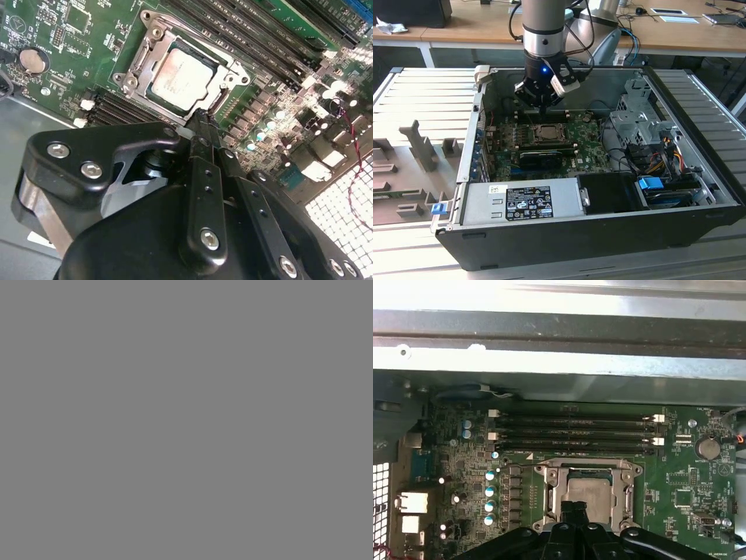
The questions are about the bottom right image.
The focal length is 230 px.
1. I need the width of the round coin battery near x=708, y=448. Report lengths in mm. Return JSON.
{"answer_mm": 23}
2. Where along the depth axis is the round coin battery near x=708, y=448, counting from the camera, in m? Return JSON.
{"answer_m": 0.216}
